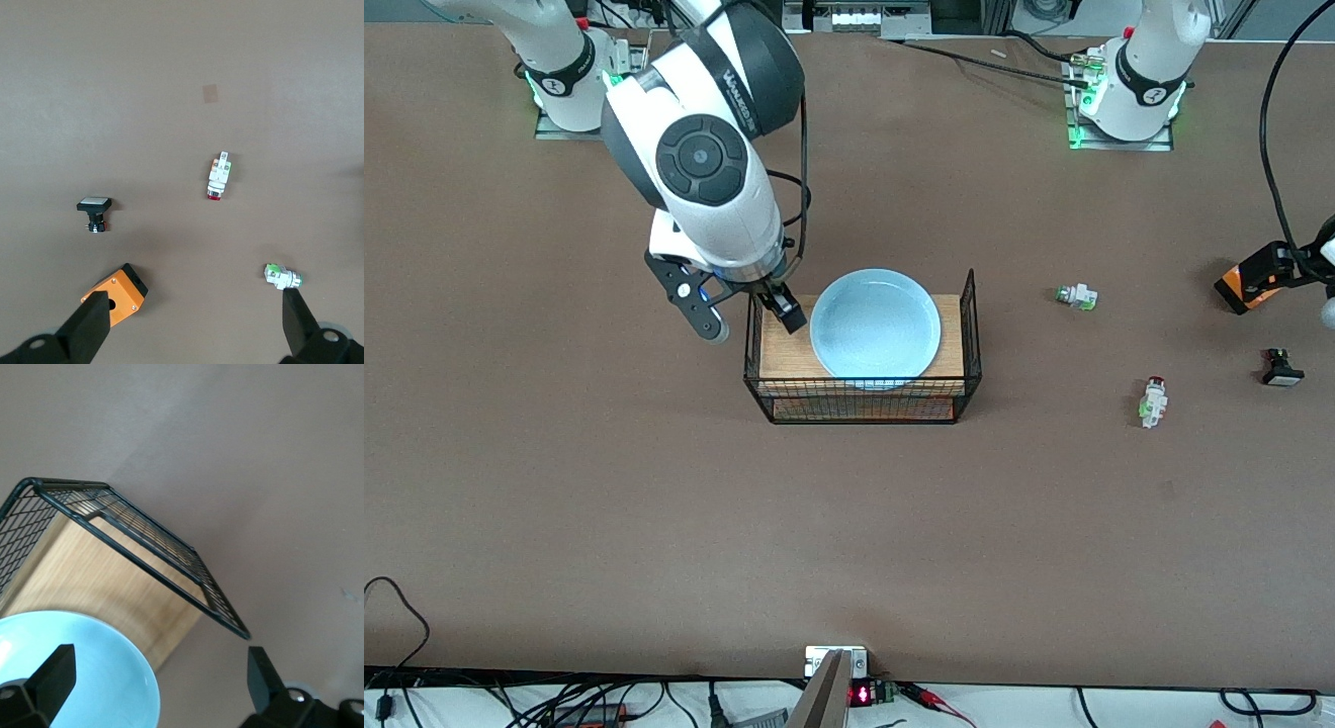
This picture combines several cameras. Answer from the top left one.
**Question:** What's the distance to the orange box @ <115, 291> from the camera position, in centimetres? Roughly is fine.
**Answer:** 49 cm.

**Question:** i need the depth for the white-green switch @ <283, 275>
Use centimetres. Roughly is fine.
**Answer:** 51 cm.

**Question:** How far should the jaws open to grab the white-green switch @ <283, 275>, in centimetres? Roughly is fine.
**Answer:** 4 cm.

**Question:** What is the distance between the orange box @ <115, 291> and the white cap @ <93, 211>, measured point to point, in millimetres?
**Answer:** 139 mm.

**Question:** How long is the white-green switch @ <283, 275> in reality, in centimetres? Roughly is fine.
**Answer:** 7 cm.

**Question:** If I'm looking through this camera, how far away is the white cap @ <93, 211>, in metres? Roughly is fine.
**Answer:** 0.50 m.

